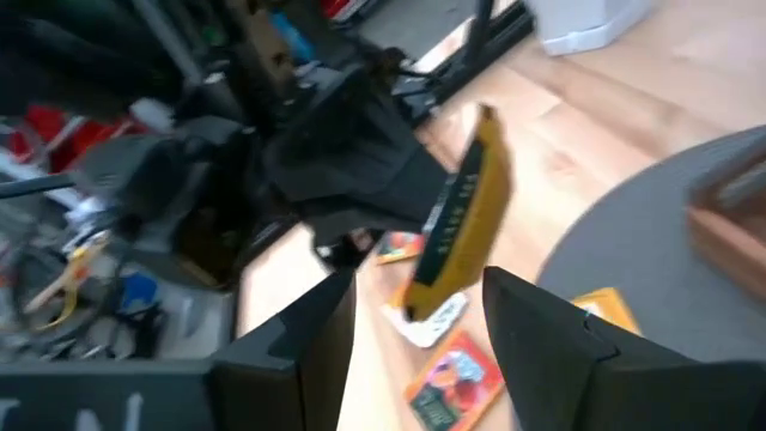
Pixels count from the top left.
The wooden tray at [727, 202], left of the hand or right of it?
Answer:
right
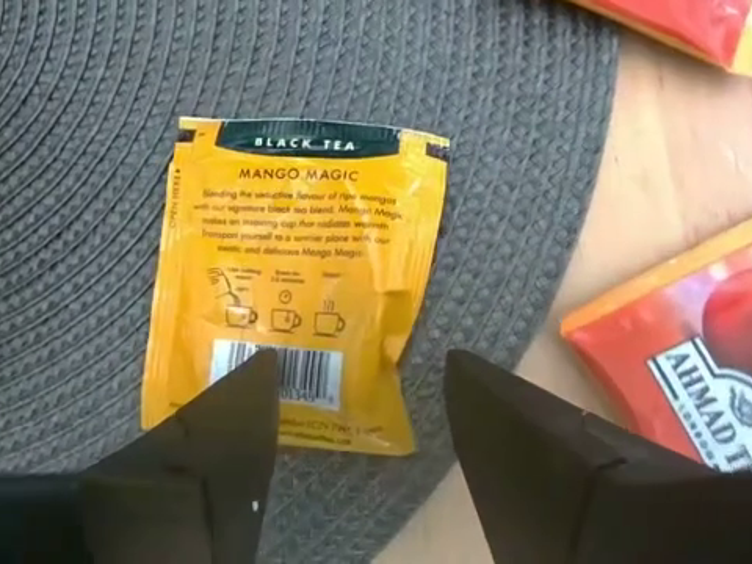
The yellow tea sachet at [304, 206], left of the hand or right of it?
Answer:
left
